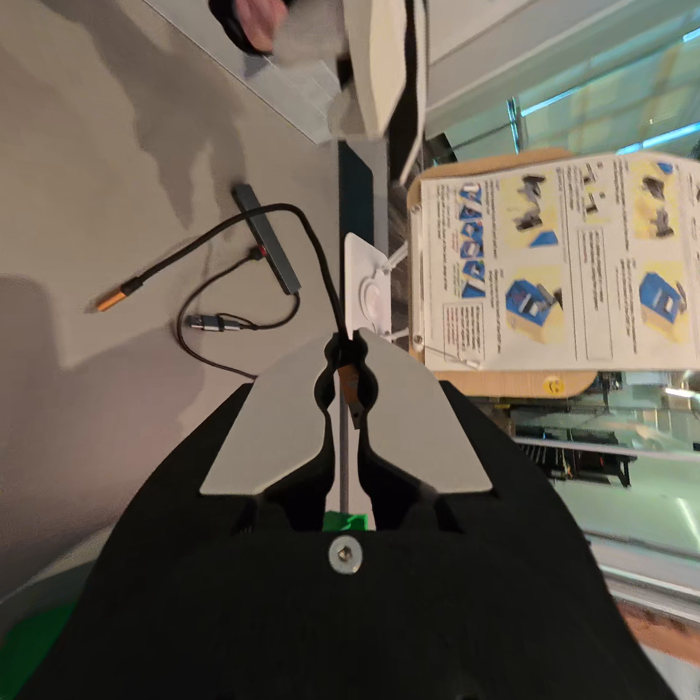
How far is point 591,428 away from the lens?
4651 millimetres

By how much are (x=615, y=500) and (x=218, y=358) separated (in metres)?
5.077

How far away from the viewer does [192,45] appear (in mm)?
312

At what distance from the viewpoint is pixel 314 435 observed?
0.077 metres

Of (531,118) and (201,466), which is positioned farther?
(531,118)

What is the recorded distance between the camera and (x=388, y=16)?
0.348 feet

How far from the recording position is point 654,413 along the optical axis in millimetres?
4112

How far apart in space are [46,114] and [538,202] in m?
0.517

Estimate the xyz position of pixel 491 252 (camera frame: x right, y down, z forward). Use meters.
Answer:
(0.198, -0.136, 0.412)

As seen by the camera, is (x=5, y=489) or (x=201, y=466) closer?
(x=201, y=466)

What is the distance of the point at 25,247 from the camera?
0.206 metres

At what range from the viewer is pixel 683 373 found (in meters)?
4.399

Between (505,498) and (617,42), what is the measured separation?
3915 millimetres

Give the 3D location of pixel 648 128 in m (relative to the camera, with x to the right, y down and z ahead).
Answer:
(3.743, -2.779, 3.679)

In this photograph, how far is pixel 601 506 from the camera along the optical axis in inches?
138.24

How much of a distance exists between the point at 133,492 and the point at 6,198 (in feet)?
0.771

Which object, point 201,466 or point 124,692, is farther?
point 201,466
